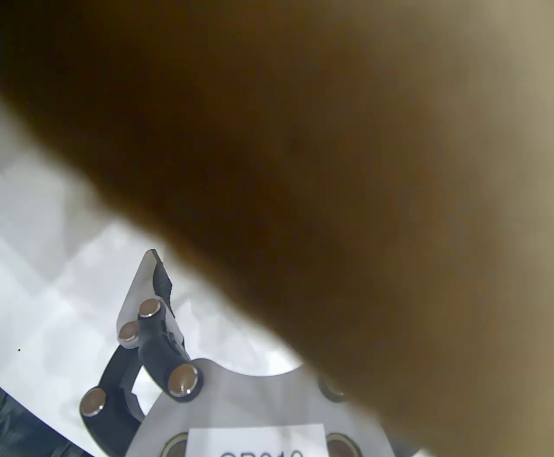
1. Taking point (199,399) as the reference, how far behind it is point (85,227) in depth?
9.1 cm
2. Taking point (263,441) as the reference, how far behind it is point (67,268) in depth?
9.4 cm
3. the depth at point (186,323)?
16.1 cm
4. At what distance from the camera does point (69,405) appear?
13.5 cm
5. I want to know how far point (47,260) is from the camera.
14.0 cm
